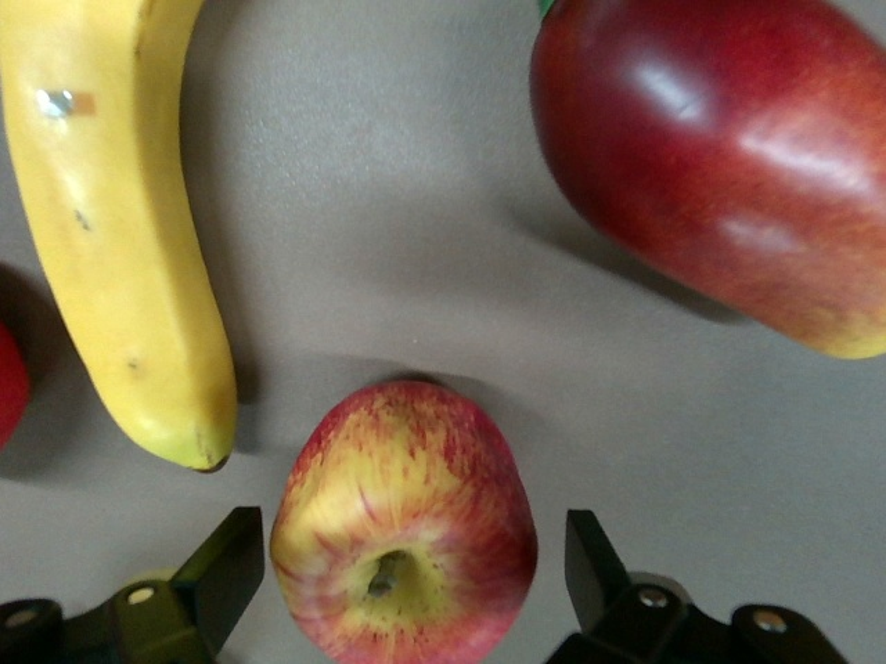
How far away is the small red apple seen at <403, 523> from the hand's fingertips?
1.9 inches.
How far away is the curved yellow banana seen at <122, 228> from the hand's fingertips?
4.7 inches.
